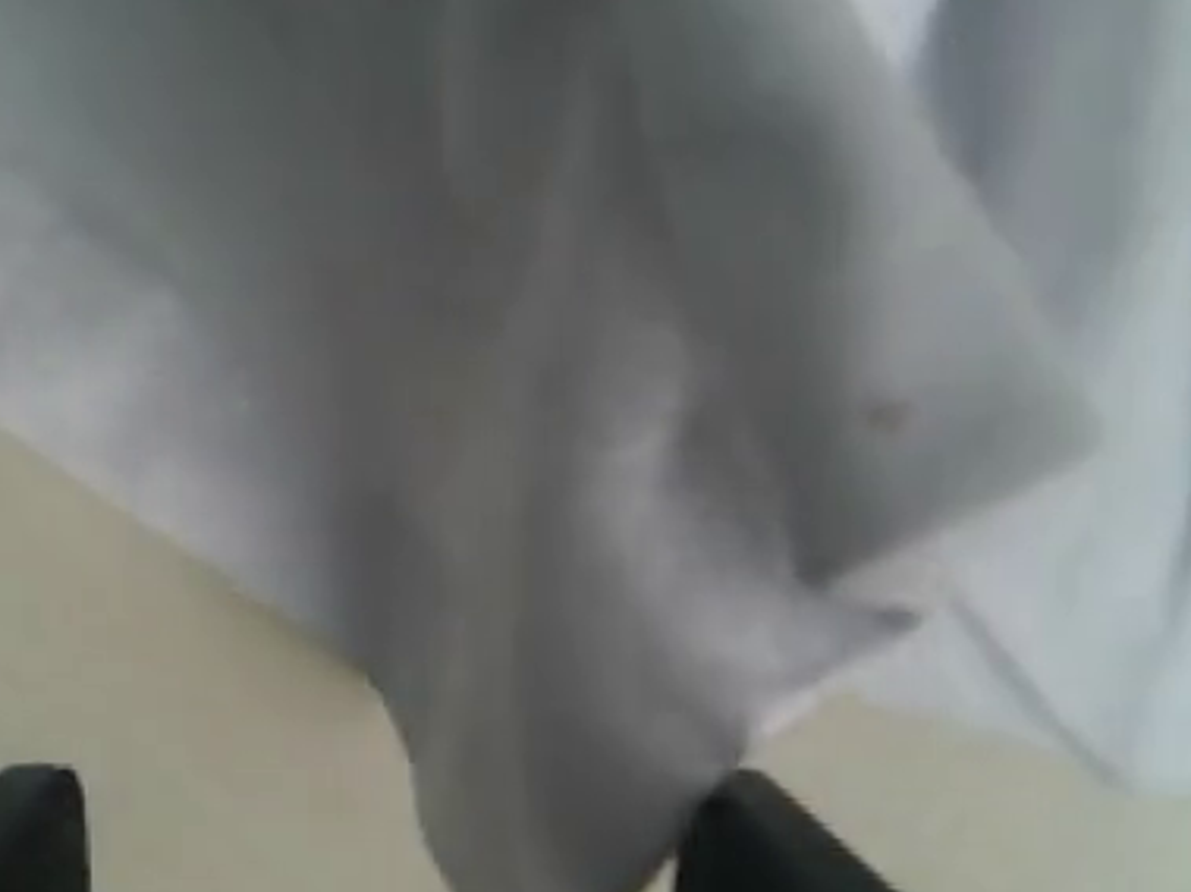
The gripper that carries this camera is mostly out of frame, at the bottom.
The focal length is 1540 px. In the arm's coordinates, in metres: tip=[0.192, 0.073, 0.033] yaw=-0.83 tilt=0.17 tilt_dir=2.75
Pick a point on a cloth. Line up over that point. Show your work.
Cloth: at (652, 230)
Spot straight below the gripper: (429, 604)
Error right in the picture ~ 0.019 m
Error up in the picture ~ 0.040 m
Picture right, in the arm's axes = (cos(yaw), sin(yaw)) = (cos(-0.83), sin(-0.83)) = (0.675, -0.738)
Picture up, in the arm's axes = (-sin(yaw), cos(yaw)) = (0.738, 0.675)
Move = error right * picture right + error up * picture up = 0.019 * (0.675, -0.738) + 0.040 * (0.738, 0.675) = (0.042, 0.013) m
Target = tip + move = (0.192, 0.073) + (0.042, 0.013) = (0.234, 0.086) m
Distance to move = sqrt(0.042**2 + 0.013**2) = 0.044 m
Lined up to begin with (within 0.02 m)? 0.044 >= 0.02, so no
